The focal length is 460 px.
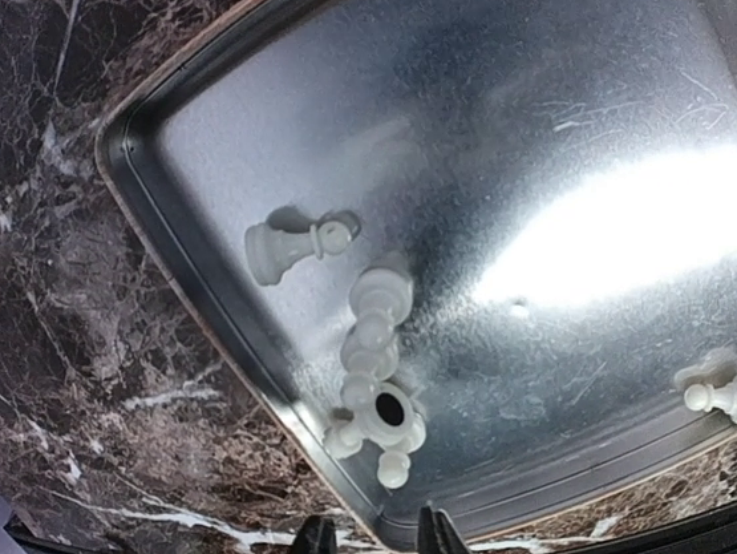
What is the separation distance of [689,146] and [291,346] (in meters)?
0.121

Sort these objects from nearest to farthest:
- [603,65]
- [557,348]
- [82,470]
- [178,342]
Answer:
[603,65], [557,348], [178,342], [82,470]

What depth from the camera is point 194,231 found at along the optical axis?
121 millimetres

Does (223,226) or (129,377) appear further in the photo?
(129,377)

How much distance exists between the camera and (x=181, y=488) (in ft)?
0.558

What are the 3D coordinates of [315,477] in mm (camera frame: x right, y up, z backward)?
(-19, -72, -153)

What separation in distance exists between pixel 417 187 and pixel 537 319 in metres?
0.047

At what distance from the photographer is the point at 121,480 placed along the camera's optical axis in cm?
17.8

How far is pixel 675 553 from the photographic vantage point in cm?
14.8

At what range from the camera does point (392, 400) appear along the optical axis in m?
0.122

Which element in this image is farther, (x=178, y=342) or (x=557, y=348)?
(x=178, y=342)

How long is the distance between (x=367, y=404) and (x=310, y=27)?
9.1cm

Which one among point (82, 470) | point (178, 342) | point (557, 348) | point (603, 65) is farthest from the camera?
point (82, 470)

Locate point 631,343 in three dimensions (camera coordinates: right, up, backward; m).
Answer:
(0.074, -0.018, -0.113)

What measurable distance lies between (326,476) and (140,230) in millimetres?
92

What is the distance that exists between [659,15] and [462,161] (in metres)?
0.063

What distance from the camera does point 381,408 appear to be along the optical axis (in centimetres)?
11.8

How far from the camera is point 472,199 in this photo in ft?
0.347

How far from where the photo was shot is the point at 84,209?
125 mm

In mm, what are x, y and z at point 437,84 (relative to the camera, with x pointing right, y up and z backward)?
(16, 44, -97)

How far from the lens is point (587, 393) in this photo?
12.2cm

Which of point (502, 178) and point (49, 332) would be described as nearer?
point (502, 178)

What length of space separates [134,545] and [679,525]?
27.6cm
